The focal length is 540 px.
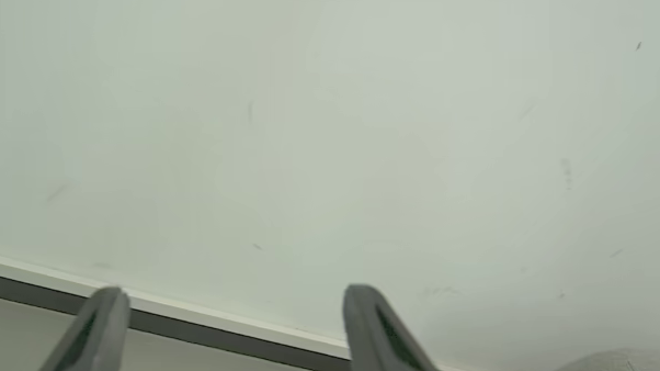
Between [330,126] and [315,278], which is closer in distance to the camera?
[330,126]

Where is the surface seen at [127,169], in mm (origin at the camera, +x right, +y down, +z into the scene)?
(-259, -23, 666)

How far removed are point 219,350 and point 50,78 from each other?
1.553ft

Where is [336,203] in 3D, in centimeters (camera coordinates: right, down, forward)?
(0.7, 2.6, 75.0)

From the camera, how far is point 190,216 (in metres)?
0.714

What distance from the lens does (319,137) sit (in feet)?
2.307

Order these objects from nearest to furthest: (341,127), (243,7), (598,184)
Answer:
(243,7), (341,127), (598,184)

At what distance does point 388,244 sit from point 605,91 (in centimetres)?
32.4

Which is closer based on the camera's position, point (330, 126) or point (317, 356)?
point (330, 126)

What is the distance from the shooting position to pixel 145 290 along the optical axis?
2.450ft

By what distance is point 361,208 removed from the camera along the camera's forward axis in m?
0.761

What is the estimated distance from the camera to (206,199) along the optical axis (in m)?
0.707

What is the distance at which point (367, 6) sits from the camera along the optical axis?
0.648m

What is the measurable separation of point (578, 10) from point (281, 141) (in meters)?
0.369

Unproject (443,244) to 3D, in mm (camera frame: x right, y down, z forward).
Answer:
(161, 87, 814)

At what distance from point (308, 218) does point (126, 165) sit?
257mm

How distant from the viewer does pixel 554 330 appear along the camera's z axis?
93.6cm

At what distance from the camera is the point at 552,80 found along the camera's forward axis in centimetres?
73.5

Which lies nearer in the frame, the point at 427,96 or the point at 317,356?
the point at 427,96

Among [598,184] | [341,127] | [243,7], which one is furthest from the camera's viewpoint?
[598,184]

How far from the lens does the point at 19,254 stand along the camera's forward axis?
0.683 metres

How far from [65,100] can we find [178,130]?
140mm

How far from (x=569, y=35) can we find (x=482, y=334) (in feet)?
1.514
